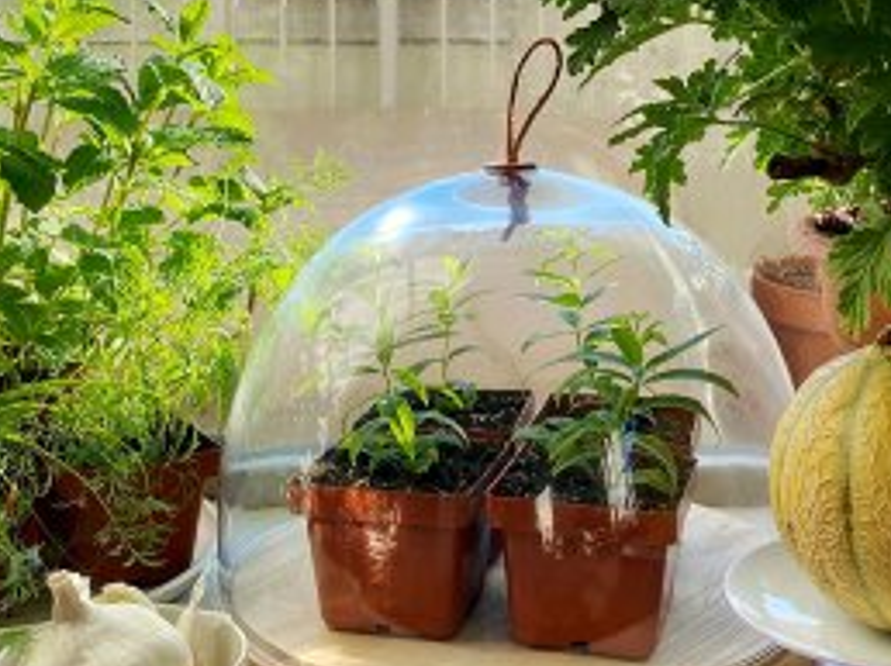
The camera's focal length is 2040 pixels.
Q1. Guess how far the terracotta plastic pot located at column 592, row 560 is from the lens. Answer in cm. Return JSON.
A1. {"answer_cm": 95.7}

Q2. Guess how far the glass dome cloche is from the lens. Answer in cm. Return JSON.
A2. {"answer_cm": 105.8}

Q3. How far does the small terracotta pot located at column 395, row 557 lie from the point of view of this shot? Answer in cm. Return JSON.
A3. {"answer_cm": 97.6}

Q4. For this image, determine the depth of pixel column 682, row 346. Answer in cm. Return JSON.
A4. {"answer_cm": 108.0}

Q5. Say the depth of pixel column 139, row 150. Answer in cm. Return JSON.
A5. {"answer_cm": 107.3}

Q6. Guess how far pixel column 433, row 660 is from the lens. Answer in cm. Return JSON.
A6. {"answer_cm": 96.5}

